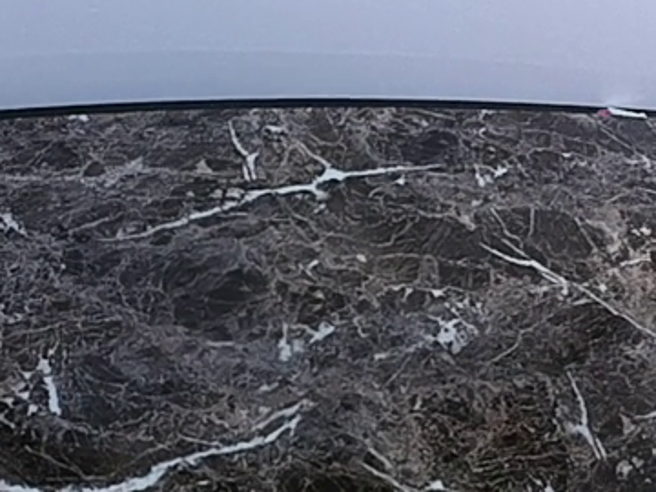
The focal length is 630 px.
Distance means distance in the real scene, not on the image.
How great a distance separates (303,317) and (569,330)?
8.15 inches

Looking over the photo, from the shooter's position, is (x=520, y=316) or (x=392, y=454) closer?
(x=392, y=454)

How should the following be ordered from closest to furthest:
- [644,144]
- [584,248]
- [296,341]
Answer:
[296,341] < [584,248] < [644,144]

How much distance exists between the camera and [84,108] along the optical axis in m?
0.495

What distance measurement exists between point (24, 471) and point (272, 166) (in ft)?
0.970

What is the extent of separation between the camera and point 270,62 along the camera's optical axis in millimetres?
546

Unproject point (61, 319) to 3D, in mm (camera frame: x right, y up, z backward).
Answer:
(-169, -48, -371)

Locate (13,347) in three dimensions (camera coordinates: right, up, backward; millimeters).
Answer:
(-194, -64, -351)

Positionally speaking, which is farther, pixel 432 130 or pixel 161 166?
pixel 432 130

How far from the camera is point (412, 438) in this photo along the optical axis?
37.4cm

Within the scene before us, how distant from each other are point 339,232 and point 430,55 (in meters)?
0.230

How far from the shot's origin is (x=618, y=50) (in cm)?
64.3

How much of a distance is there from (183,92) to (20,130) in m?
0.151

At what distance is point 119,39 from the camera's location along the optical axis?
0.483 m

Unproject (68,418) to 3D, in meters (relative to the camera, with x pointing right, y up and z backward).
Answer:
(-0.149, -0.101, -0.332)

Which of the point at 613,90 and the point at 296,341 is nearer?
the point at 296,341

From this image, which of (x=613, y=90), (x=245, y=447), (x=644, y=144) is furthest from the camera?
(x=613, y=90)

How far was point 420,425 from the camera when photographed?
0.380 m

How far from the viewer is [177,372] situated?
0.368 m

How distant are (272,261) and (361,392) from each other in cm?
11.3

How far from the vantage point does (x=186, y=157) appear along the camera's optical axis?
483 millimetres

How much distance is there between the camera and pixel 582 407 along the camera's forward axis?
412 mm

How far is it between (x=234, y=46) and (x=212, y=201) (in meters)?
0.154
